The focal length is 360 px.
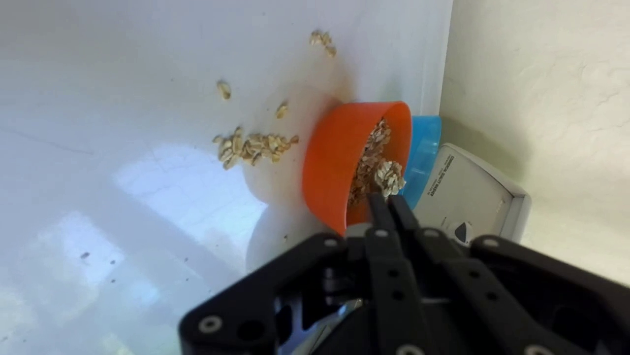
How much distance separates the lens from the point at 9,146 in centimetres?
11.8

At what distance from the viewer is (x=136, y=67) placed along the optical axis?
0.145 metres

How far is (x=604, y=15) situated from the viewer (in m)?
0.454

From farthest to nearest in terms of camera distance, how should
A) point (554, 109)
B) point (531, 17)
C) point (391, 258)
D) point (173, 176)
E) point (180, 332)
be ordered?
point (554, 109) > point (531, 17) > point (173, 176) > point (391, 258) > point (180, 332)

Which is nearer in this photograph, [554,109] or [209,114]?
[209,114]

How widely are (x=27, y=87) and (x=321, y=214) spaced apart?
7.52 inches

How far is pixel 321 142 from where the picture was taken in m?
0.260

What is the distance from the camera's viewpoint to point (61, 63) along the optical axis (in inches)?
4.84

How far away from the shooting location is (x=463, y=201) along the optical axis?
564mm

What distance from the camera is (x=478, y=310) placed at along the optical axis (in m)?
0.084

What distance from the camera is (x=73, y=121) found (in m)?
0.132

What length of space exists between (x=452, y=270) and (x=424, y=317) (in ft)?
0.079

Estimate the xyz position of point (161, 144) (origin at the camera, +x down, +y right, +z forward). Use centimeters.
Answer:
(-1.6, -7.2, 16.5)

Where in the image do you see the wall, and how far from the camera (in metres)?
(551, 73), 0.530 metres

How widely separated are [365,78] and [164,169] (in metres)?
0.206

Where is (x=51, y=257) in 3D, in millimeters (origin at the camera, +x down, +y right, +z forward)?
(30, -104, 141)

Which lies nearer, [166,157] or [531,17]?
[166,157]

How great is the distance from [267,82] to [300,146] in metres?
0.062
